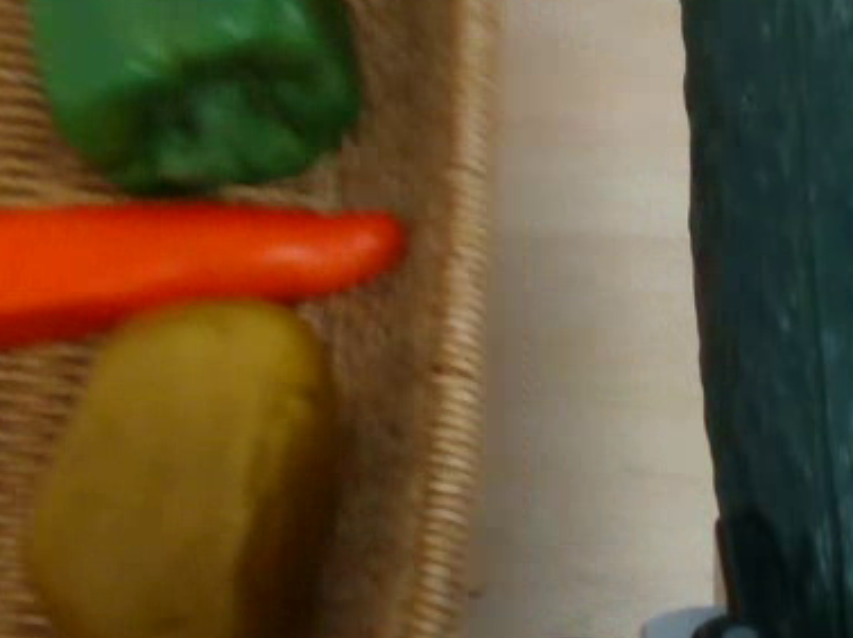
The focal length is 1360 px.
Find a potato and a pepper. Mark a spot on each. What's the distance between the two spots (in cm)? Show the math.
Potato: pixel (179, 494), depth: about 28.3 cm
Pepper: pixel (179, 28), depth: about 30.0 cm
Gap in the image plane: about 10.1 cm
Depth gap = 30.0 - 28.3 = 1.7 cm
Total distance = sqrt(gap in the image plane^2 + depth gap^2) = sqrt(10.1^2 + 1.7^2) = 10.2 cm
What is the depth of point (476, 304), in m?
0.287
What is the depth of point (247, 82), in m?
0.313
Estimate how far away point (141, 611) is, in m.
0.281
